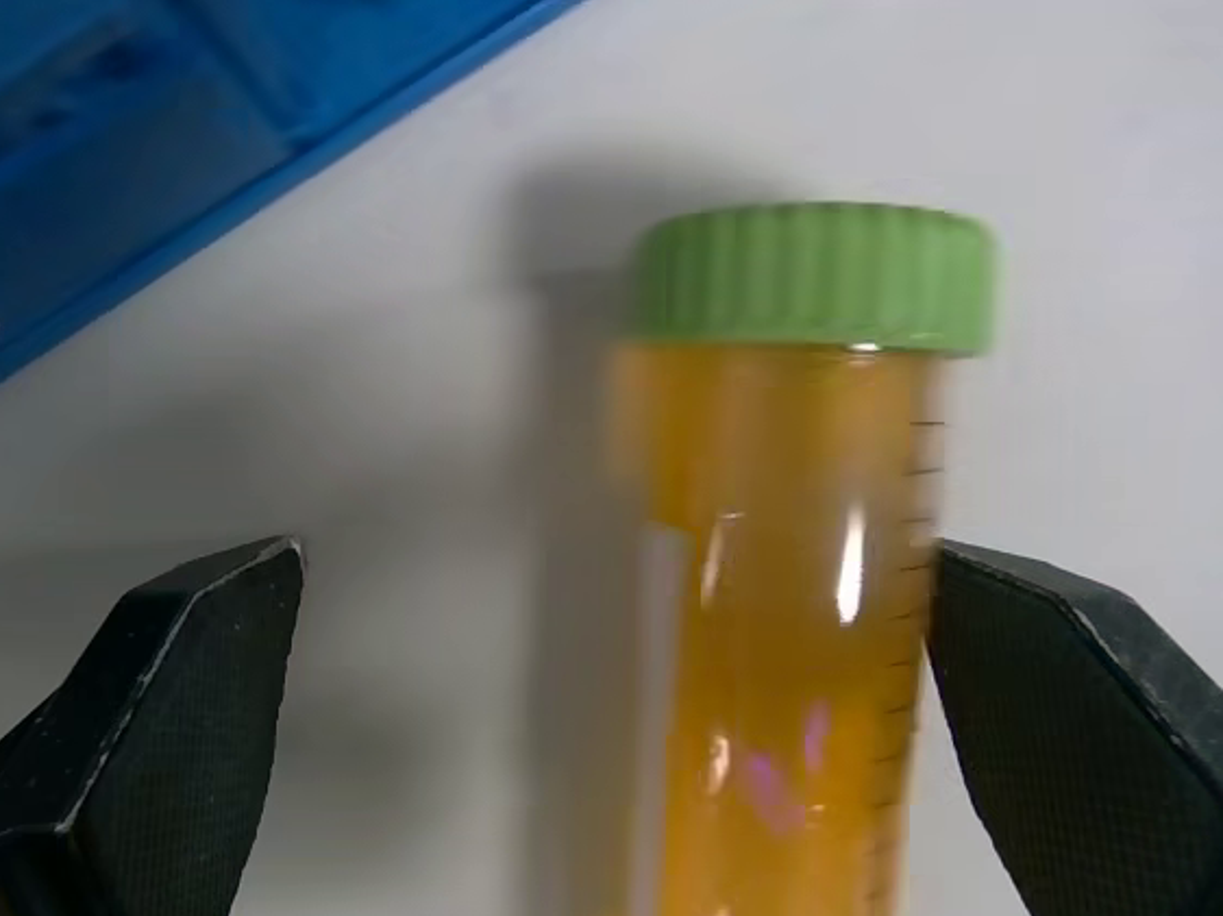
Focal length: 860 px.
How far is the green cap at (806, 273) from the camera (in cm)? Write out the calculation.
True size ≈ 3.6 cm
Edge pixels: (640, 267), (990, 280)
Size in pixels = √((990 − 640)² + (280 − 267)²) = 350 px
Distance from the camera = focal length × true size ÷ size in pixels = 860 × 3.6 ÷ 350 = 8.8 cm
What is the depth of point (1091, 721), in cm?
6.8
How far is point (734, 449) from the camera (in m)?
0.09
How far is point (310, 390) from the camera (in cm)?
11.5
